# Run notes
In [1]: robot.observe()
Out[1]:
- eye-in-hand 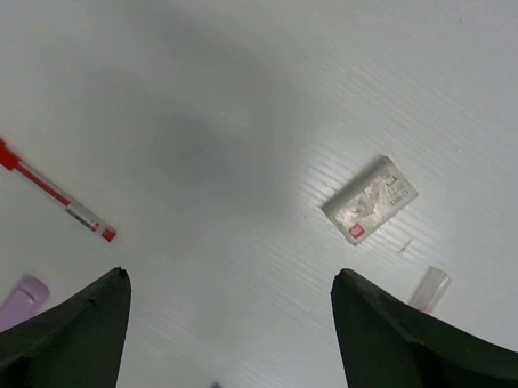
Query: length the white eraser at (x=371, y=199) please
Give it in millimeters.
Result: Roughly 54 mm
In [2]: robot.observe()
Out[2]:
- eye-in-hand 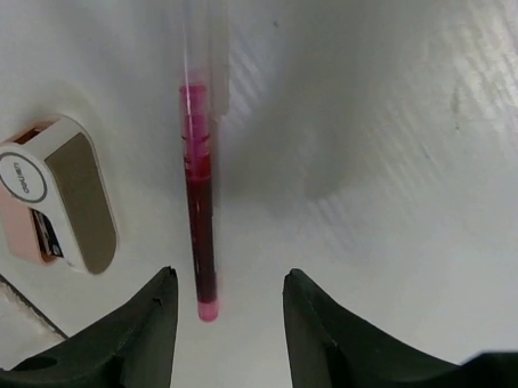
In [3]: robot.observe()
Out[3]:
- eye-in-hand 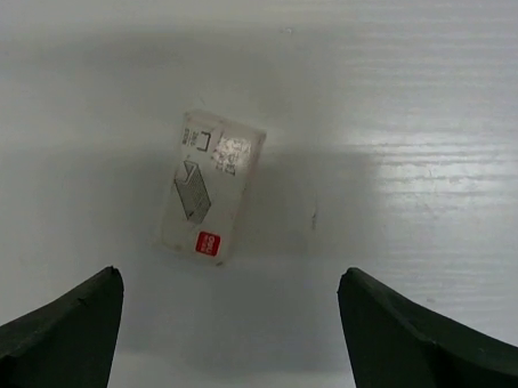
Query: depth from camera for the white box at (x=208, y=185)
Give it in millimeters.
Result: Roughly 170 mm
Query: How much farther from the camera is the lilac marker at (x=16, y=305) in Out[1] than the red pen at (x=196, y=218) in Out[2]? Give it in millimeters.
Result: 147 mm
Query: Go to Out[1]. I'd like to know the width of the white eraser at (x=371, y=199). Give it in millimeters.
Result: Roughly 36 mm
